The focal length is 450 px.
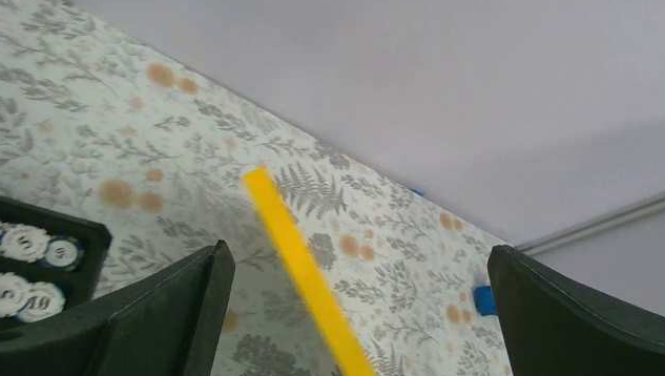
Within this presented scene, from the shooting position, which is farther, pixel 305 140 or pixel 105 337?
pixel 305 140

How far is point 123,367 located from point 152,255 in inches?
19.85

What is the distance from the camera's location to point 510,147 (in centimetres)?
79.3

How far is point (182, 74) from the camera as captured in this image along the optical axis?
2.281 feet

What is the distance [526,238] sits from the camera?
1.071 m

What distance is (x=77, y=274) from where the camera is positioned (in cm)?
45.4

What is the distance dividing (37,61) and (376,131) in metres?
0.491

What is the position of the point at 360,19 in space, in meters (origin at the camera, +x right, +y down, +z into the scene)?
(0.039, -0.225, 0.602)

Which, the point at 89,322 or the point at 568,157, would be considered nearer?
the point at 89,322

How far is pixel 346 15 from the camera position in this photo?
1.964 ft

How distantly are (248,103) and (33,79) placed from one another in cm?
28.9

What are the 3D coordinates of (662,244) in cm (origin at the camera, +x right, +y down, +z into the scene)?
(67.0, 11.4, 85.9)

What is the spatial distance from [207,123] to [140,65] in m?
0.118

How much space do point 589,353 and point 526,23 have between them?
1.966ft

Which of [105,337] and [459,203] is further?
[459,203]

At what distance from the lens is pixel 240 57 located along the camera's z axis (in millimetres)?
680

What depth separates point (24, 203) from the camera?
45.2cm

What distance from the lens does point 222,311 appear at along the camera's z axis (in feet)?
0.462

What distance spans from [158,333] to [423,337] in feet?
2.421

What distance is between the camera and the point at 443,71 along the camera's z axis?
662mm

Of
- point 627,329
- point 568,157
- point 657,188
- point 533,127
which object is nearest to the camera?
point 627,329

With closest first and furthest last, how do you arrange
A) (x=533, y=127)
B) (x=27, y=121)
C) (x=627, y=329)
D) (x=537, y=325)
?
(x=627, y=329) < (x=537, y=325) < (x=27, y=121) < (x=533, y=127)

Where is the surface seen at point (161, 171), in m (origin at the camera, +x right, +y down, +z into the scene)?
(-0.222, -0.021, 0.609)
